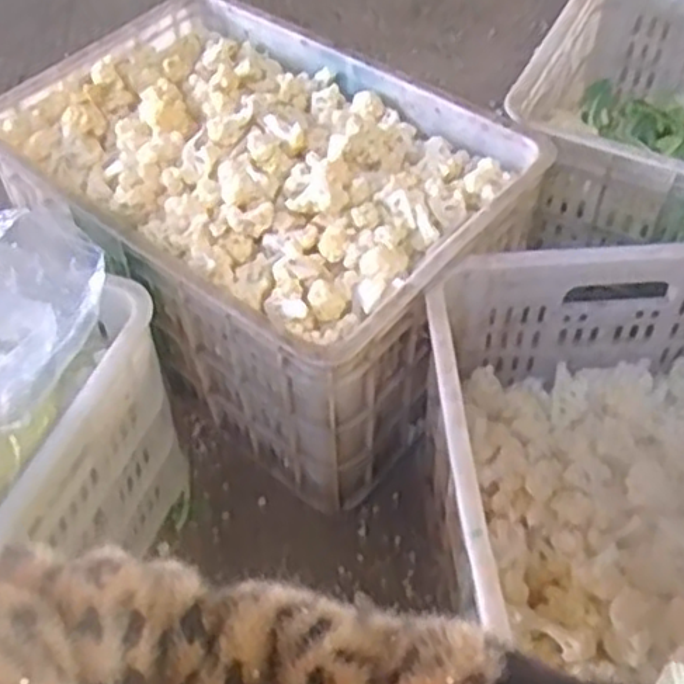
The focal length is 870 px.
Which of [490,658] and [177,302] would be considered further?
[177,302]

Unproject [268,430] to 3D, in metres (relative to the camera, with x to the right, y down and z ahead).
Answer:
(-0.073, 0.088, 0.873)

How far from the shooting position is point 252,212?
79.3cm

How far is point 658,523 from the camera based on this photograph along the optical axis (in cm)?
73.5

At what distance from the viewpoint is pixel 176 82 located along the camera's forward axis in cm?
90.0

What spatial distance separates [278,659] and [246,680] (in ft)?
0.039

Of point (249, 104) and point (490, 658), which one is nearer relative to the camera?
point (490, 658)

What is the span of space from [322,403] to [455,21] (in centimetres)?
91.1

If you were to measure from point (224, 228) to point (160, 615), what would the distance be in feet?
1.772

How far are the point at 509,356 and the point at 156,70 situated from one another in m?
0.473

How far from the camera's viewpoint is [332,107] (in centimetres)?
91.7

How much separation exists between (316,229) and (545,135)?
23.6 cm

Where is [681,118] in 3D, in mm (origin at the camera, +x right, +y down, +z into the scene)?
(395, -260, 1022)

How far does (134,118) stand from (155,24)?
0.500 ft

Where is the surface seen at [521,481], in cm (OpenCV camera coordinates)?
(15.2, 11.8, 75.0)

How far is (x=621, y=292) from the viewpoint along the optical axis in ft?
2.550

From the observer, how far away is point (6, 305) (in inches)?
26.32

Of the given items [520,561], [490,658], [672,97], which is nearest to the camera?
[490,658]

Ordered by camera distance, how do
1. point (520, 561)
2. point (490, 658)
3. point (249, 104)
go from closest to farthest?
point (490, 658), point (520, 561), point (249, 104)

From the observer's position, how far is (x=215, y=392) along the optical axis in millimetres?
902

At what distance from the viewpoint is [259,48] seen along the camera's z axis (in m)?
0.975

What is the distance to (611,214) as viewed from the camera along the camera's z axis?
2.962ft

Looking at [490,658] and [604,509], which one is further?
[604,509]
